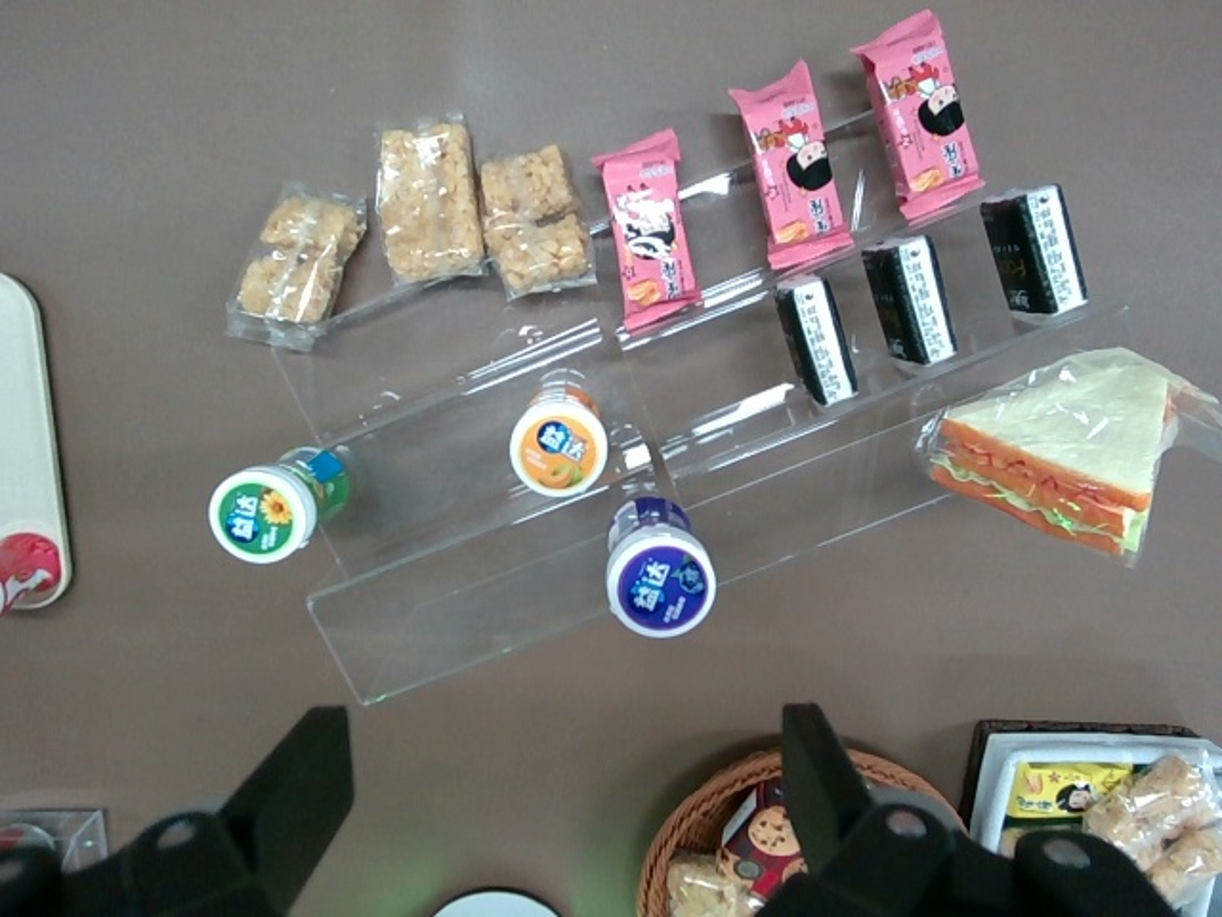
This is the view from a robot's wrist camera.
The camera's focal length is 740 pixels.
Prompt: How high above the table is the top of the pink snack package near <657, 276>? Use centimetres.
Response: ~6.9 cm.

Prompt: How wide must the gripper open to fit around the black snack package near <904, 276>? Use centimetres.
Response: ~4.1 cm.

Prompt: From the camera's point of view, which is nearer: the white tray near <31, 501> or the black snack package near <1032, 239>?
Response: The black snack package.

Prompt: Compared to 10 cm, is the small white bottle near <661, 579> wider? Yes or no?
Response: No.

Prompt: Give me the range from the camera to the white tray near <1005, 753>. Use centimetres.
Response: ~62.3 cm.

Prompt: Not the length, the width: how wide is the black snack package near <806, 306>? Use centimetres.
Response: ~3.2 cm.

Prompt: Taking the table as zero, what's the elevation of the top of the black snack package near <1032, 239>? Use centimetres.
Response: ~13.4 cm.

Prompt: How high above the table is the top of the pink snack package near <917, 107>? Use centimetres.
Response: ~6.8 cm.

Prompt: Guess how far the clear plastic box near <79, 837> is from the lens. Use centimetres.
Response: ~63.4 cm.

